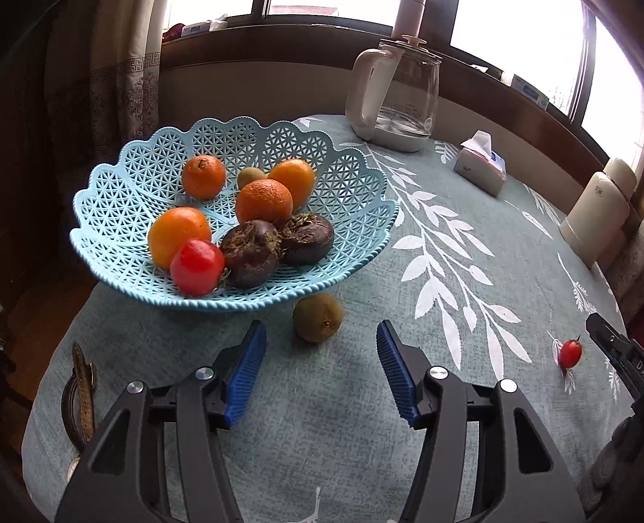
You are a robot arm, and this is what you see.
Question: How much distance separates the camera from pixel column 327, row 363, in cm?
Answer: Depth: 12.8 cm.

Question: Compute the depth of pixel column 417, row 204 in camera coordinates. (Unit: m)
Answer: 0.254 m, roughly.

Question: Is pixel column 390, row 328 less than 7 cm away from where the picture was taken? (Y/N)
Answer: N

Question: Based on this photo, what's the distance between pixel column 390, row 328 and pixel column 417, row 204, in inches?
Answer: I'd say 7.5 in.

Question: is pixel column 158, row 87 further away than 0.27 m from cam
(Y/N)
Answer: Y

